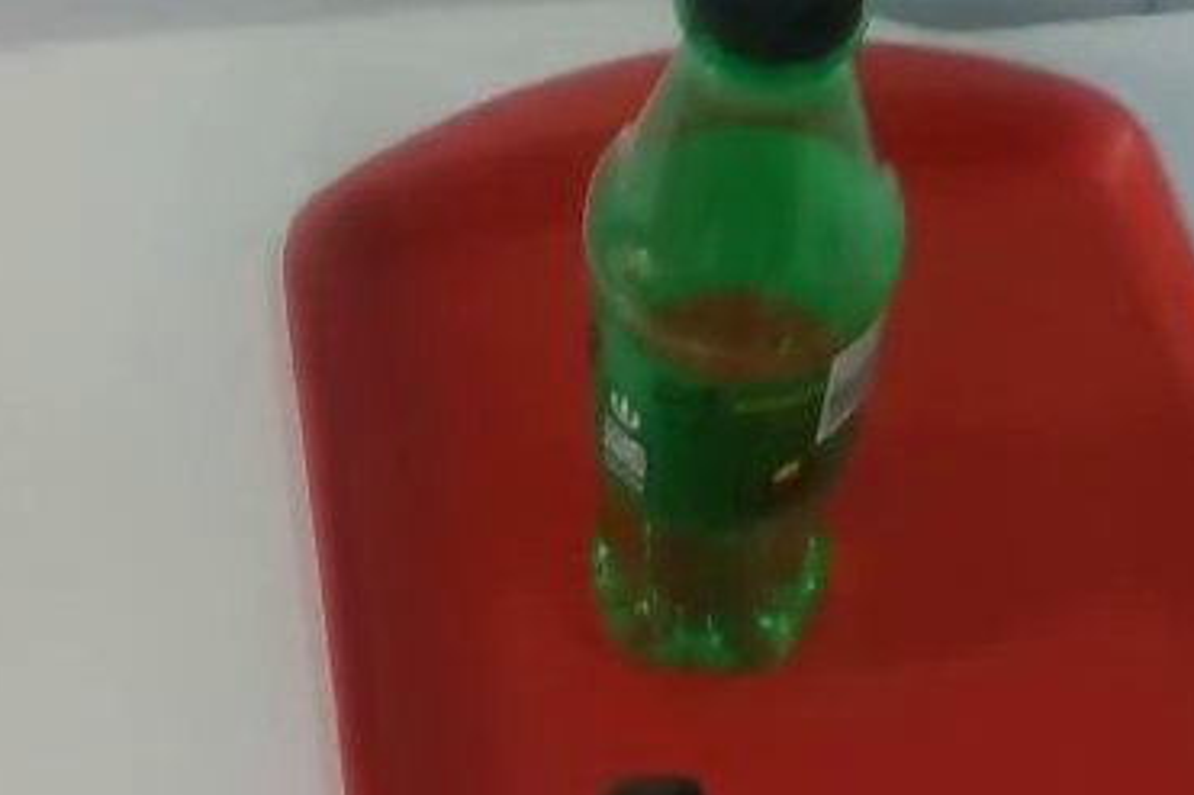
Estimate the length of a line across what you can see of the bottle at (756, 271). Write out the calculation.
Physical size ≈ 5.7 cm
Opposite edges: (590, 271), (896, 271)
Size in pixels = 896 - 590 = 306 px
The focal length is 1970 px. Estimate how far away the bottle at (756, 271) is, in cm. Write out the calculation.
Depth = focal length * physical size / size in pixels = 1970 * 5.7 / 306 = 36.7 cm
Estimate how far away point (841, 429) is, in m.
0.40
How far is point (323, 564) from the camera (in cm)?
49.7
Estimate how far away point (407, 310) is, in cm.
54.9
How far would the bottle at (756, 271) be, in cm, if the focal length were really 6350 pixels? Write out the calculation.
Depth = focal length * physical size / size in pixels = 6350 * 5.7 / 306 = 118.3 cm
